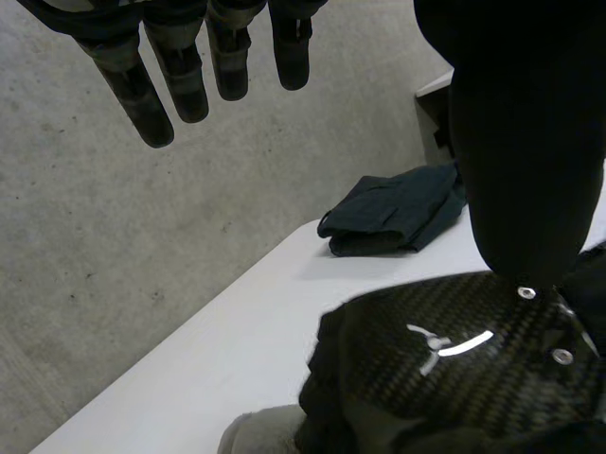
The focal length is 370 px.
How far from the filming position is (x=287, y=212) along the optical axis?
3.132ft

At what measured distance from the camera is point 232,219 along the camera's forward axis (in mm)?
824

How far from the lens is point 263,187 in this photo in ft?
2.975

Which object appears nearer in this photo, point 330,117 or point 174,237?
point 174,237

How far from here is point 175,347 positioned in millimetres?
617

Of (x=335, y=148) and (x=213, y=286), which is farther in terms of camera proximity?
(x=335, y=148)

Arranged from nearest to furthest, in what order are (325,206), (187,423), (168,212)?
(187,423)
(168,212)
(325,206)

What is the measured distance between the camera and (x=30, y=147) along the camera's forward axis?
0.561 meters

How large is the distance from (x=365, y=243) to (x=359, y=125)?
0.770 m

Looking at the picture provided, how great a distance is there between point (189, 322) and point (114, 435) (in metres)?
0.258

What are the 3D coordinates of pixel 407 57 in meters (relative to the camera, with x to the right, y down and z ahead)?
(0.461, -0.772, 1.645)

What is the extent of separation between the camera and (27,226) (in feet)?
1.791

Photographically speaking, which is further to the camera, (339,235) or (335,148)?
(335,148)

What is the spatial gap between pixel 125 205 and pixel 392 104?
1.150m

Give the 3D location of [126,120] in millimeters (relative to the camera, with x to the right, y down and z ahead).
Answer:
(-325, -201, 676)

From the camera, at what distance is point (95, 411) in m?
0.531

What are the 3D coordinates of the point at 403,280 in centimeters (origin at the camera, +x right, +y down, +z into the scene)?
(13.2, 6.6, 49.0)

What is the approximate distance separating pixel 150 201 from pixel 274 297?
0.295 m

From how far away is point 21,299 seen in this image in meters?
0.529

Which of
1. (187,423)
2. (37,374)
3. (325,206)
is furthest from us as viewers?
(325,206)

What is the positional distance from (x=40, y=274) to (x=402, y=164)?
1.253 metres

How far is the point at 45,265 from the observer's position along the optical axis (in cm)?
55.5

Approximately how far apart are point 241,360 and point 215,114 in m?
0.562
